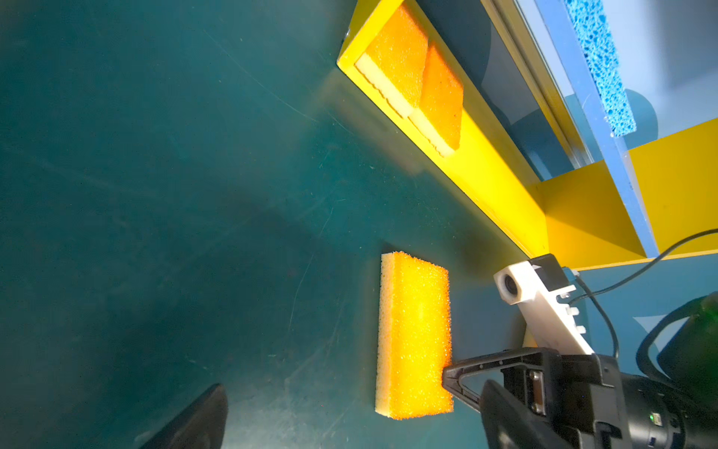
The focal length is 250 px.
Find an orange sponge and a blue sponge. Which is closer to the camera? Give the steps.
Orange sponge: pixel (437, 116), depth ≈ 26.4 cm
Blue sponge: pixel (607, 55), depth ≈ 18.9 cm
Comparison: 18.9 < 26.4
Closer to the camera: blue sponge
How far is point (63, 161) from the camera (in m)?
0.110
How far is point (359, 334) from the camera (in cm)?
18.7
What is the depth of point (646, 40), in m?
0.379
